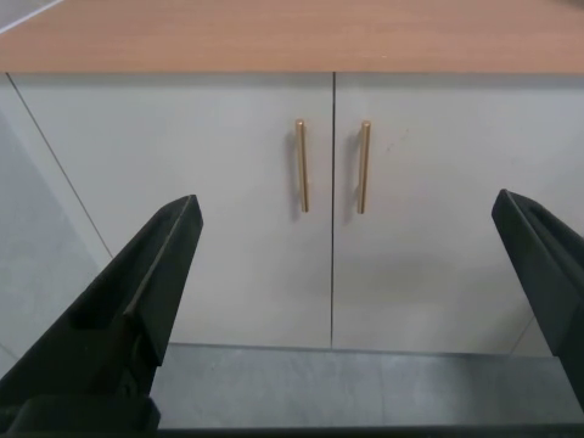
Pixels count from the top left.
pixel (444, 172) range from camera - 50.3 centimeters
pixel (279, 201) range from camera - 56.7 centimeters
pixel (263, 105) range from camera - 45.8 centimeters
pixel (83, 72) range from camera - 44.2 centimeters
